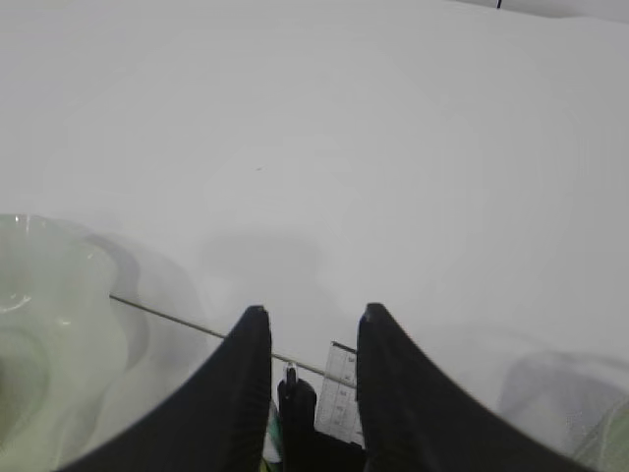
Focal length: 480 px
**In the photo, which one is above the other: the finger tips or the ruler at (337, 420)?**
the finger tips

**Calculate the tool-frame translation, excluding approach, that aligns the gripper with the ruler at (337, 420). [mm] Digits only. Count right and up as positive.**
[12, -89]

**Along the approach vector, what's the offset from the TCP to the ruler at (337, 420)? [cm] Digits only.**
5.0

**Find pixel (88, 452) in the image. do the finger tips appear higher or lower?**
higher

